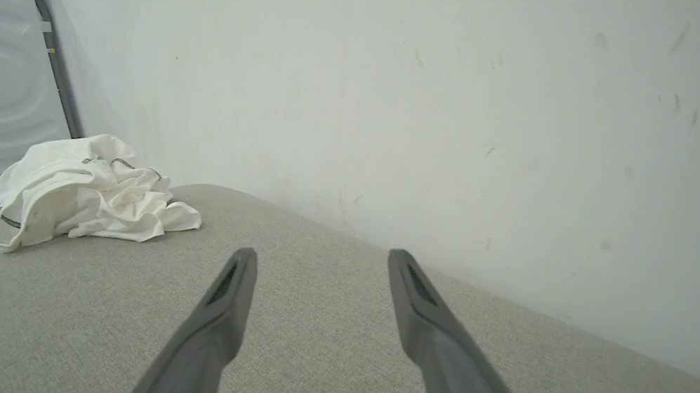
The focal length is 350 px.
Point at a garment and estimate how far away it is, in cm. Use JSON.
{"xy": [83, 191], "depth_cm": 39.6}
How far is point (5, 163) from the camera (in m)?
1.32
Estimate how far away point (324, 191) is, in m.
0.66
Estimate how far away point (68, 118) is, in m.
1.50
